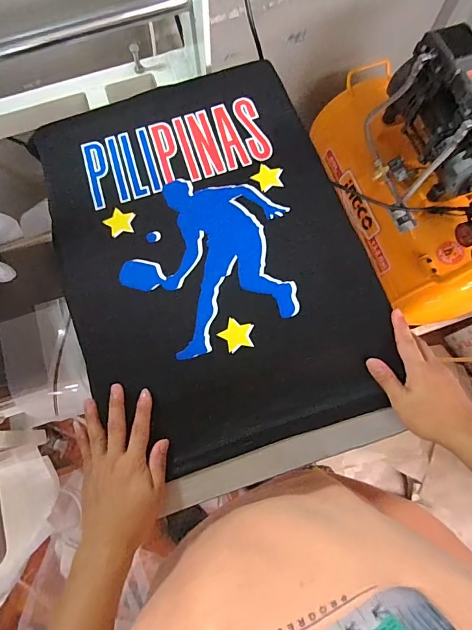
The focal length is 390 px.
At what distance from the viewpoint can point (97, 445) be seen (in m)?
0.469

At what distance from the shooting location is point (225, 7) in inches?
32.78

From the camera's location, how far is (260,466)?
1.575ft

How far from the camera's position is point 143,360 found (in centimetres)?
49.5

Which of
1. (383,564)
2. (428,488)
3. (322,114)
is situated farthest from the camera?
(428,488)

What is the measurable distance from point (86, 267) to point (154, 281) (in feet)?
0.323

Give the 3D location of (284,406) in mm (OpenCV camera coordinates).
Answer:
(58, 111, 497)

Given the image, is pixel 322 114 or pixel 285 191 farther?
pixel 322 114

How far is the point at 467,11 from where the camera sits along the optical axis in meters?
1.039

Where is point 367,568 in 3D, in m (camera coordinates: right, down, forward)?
(0.085, 0.164, 0.272)

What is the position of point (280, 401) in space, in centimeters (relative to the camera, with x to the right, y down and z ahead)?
(5.3, 10.5, 49.9)

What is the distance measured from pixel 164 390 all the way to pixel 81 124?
442mm

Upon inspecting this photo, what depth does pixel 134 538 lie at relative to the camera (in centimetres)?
41.1

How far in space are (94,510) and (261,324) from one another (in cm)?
28.4

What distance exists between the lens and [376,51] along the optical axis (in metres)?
1.196

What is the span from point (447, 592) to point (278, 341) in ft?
1.011

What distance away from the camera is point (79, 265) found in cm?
53.3

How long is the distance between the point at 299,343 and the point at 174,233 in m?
0.227

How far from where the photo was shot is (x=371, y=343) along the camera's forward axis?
505mm

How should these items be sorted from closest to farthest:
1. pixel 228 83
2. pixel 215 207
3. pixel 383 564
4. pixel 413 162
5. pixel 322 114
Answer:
pixel 383 564, pixel 215 207, pixel 228 83, pixel 413 162, pixel 322 114

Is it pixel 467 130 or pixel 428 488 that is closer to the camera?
pixel 467 130

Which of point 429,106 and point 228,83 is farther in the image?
point 429,106

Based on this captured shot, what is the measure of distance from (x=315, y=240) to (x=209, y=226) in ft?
0.489
